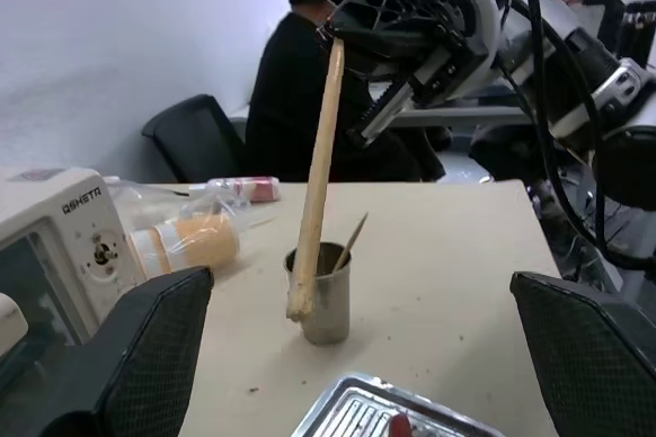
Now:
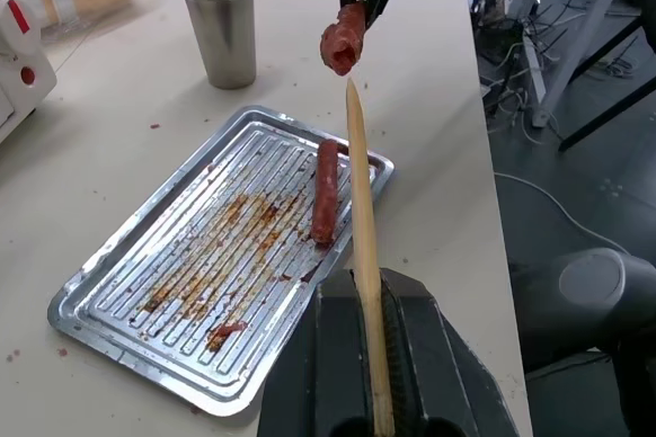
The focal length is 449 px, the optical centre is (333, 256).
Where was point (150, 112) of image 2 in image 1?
[249, 372]
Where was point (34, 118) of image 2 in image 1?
hidden
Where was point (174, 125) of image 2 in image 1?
[271, 389]
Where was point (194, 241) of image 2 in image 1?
out of view
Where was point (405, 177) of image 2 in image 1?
out of view
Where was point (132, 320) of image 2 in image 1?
out of view
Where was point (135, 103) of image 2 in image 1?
[234, 363]
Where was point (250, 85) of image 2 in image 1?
[344, 340]
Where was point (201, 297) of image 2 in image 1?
out of view
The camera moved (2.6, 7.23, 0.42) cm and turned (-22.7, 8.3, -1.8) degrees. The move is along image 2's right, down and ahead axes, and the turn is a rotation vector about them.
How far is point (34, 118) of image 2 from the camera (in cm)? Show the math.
Match in image 1: hidden, so can't triangulate
Depth by eye ≈ 39.7 cm
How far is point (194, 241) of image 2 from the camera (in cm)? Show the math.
Match in image 1: out of view, so can't triangulate
Depth by eye ≈ 30.7 cm
